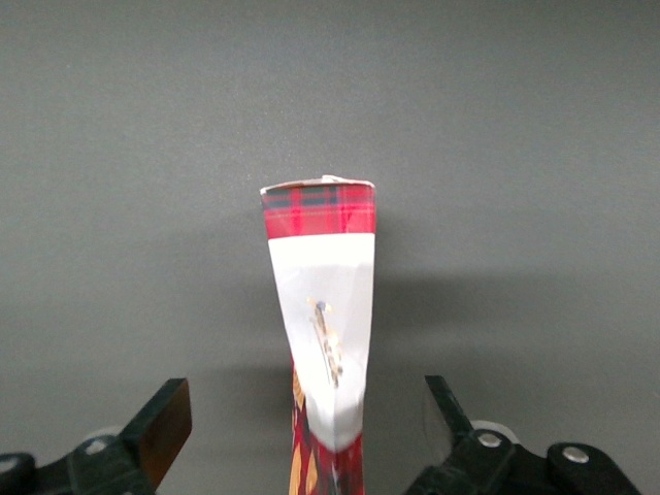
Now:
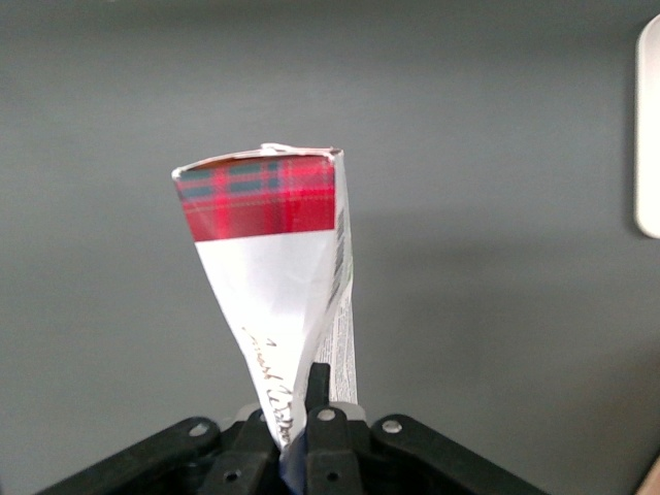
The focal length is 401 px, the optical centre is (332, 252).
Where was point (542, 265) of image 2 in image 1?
out of view
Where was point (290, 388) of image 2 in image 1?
moved
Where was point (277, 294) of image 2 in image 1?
moved
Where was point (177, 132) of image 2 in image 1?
[71, 133]
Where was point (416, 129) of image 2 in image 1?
[573, 151]
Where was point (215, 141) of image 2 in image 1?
[150, 156]
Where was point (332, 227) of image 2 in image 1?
moved
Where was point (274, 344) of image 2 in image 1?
moved
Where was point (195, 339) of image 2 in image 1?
out of view
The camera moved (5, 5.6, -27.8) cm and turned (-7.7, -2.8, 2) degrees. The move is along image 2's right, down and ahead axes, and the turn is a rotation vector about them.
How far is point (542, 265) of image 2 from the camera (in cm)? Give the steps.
In image 1: out of view, so can't triangulate
Depth by eye ≈ 53.0 cm
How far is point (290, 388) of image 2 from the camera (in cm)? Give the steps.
In image 1: it moved, so can't triangulate
Depth by eye ≈ 10.9 cm
